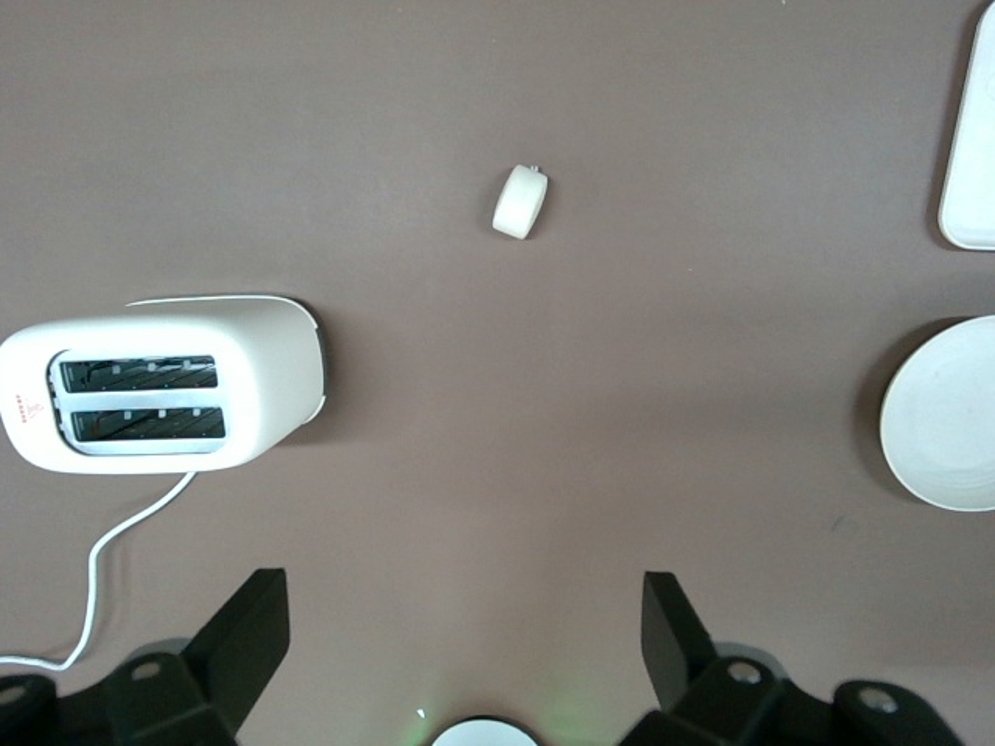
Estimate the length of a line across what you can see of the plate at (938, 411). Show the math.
Actual span ~ 17.0 cm
Edges: (937, 336), (937, 504)
Span in the image = 504 - 336 = 168 px
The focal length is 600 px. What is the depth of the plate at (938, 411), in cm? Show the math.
Distance from the camera = focal length * actual span / span in the image = 600 * 17.0 / 168 = 60.7 cm
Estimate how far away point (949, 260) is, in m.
0.57
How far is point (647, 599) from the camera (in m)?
0.15
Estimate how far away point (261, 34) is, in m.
0.55
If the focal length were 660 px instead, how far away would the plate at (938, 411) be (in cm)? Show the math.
Distance from the camera = focal length * actual span / span in the image = 660 * 17.0 / 168 = 66.8 cm
